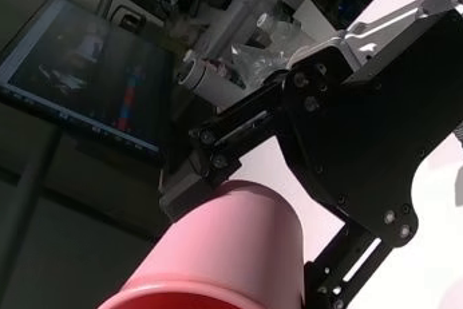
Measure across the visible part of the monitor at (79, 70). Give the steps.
Actual span ≈ 36.3 cm
Opposite edges: (10, 40), (168, 110)
Apparent span = sqrt((168 - 10)^2 + (110 - 40)^2) = 173 px
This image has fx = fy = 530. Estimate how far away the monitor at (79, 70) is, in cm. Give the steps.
Distance from the camera = focal length * actual span / apparent span = 530 * 36.3 / 173 = 111.2 cm
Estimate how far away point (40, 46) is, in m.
1.159
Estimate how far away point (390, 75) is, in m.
0.210
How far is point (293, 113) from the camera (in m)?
0.197
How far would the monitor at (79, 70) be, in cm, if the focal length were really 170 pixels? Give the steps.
Distance from the camera = focal length * actual span / apparent span = 170 * 36.3 / 173 = 35.7 cm
